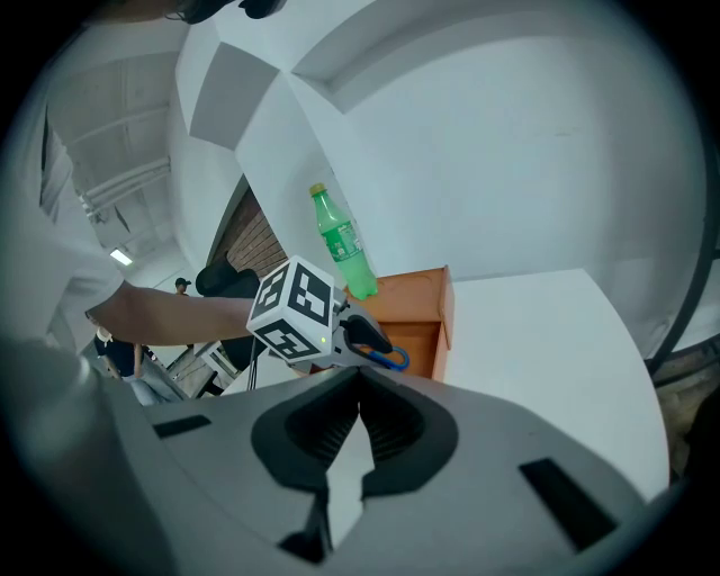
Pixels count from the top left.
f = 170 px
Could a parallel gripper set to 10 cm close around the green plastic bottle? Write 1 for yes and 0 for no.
1

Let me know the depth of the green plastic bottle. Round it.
Estimated at 29 cm.

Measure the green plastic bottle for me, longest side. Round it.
About 24 cm.

